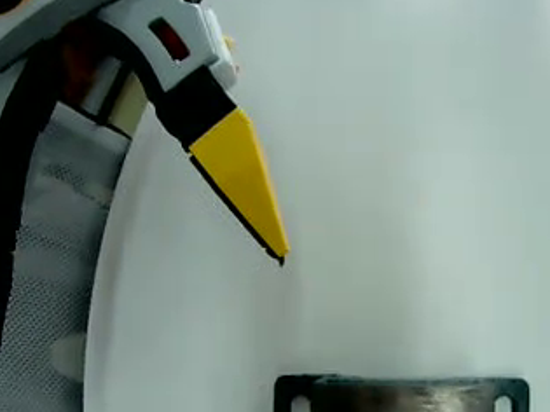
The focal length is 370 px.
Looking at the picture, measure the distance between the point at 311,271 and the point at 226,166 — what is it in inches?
4.30

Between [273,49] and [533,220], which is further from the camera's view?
[273,49]

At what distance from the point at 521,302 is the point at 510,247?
34mm

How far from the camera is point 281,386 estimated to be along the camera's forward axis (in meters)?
0.183

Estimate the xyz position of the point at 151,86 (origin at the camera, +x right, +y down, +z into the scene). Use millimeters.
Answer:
(-46, -44, 124)

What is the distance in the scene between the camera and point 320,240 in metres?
0.219

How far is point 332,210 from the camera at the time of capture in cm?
22.6

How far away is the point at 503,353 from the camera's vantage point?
0.157m

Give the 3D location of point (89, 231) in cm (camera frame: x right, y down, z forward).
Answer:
(-16.2, 1.3, 29.4)

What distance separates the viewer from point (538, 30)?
0.843 ft

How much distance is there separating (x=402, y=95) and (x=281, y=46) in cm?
12.6

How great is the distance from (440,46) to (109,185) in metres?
0.304

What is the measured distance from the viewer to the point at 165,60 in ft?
0.400

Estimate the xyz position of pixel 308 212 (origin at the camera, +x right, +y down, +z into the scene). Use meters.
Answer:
(0.021, 0.004, 0.230)

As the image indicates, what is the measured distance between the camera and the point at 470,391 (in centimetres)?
12.0

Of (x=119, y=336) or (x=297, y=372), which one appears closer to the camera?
(x=297, y=372)

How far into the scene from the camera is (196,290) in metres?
0.231

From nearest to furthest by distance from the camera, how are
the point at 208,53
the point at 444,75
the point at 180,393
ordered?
the point at 208,53 < the point at 180,393 < the point at 444,75

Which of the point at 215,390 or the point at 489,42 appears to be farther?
the point at 489,42

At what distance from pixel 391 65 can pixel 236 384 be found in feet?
0.832

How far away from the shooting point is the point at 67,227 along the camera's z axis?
280 millimetres

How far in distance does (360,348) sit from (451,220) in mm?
92

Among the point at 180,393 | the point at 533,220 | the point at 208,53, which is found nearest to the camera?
the point at 208,53
